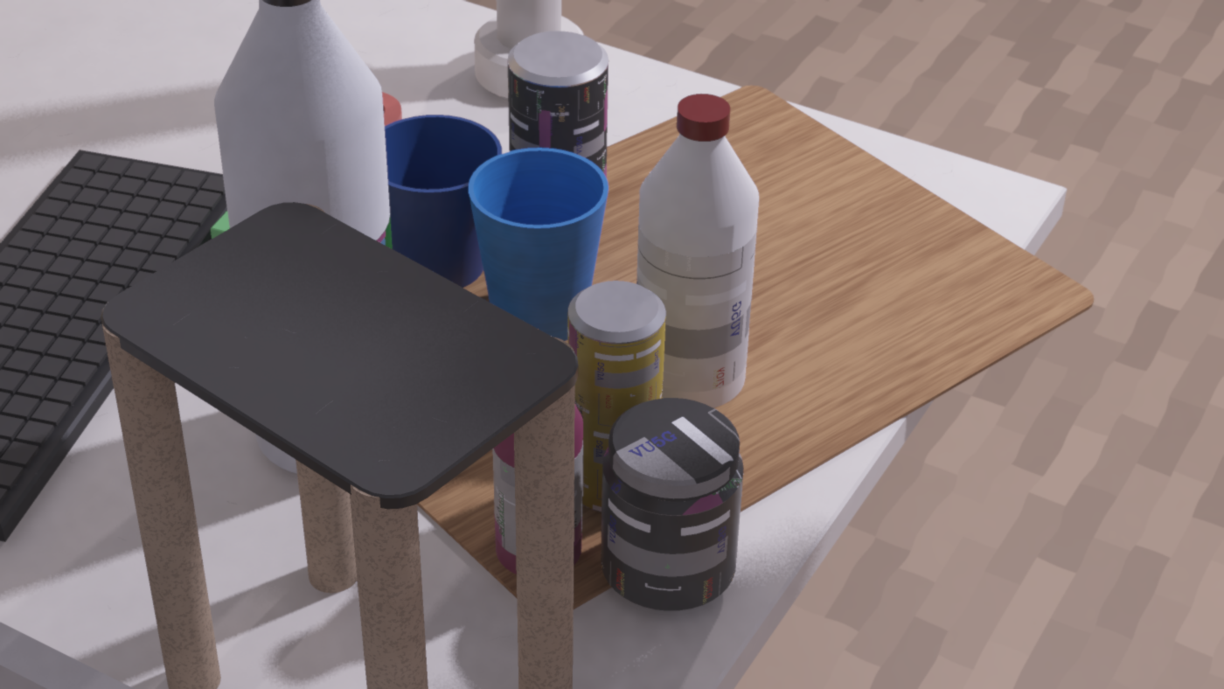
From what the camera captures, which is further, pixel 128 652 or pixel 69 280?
pixel 69 280

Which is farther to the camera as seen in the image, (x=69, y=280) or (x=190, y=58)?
(x=190, y=58)

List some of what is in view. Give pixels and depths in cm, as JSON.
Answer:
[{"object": "cup", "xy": [438, 213], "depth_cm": 126.8}]

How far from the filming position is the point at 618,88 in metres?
1.523

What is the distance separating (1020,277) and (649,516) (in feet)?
1.332

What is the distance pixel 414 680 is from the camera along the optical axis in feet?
2.955

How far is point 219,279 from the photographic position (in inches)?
36.78

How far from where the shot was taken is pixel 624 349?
108.2cm

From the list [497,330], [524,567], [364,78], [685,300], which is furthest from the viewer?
[685,300]

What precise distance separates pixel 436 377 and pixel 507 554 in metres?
0.259

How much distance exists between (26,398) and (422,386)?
1.406 ft

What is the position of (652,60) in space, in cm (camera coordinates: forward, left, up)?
(155.5, -3.1, 21.8)

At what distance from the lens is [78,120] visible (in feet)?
4.847

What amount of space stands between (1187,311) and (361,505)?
1.879 meters

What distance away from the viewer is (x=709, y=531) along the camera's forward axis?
1.066 metres

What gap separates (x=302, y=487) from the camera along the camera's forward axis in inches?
42.17

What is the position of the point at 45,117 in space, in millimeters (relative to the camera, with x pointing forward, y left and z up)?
(1479, 414, 166)

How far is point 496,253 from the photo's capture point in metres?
1.234
